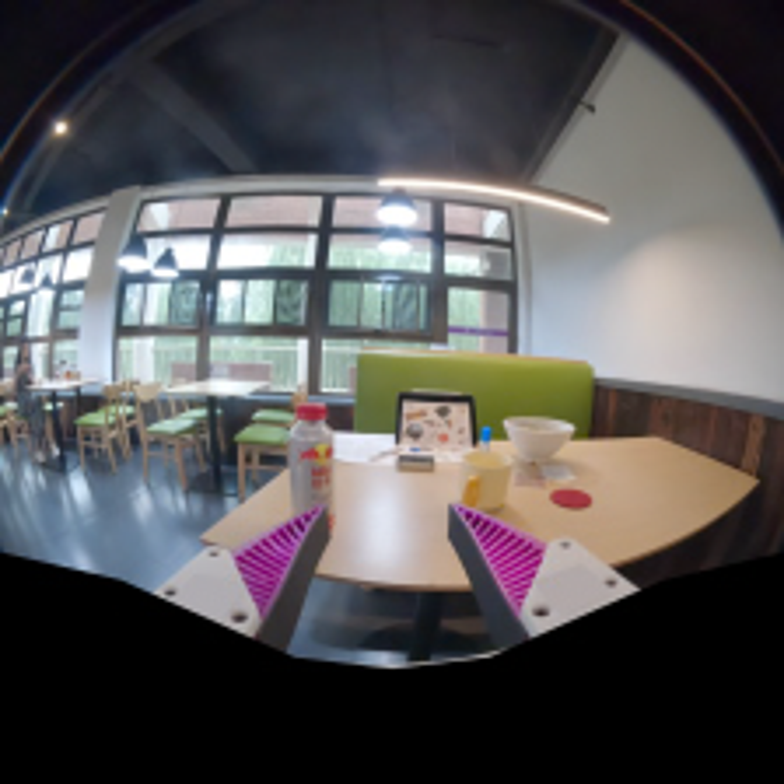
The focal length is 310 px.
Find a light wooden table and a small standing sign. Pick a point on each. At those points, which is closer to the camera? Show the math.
Light wooden table: pixel (404, 526), depth ~ 45.0 cm
Small standing sign: pixel (435, 425), depth ~ 93.2 cm
Comparison: 45.0 < 93.2
Answer: light wooden table
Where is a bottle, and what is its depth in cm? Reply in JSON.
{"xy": [313, 449], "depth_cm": 39.8}
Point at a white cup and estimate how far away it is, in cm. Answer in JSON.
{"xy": [537, 442], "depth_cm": 71.1}
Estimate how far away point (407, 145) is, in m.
2.349
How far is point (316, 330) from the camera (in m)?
3.175
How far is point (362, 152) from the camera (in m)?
2.474
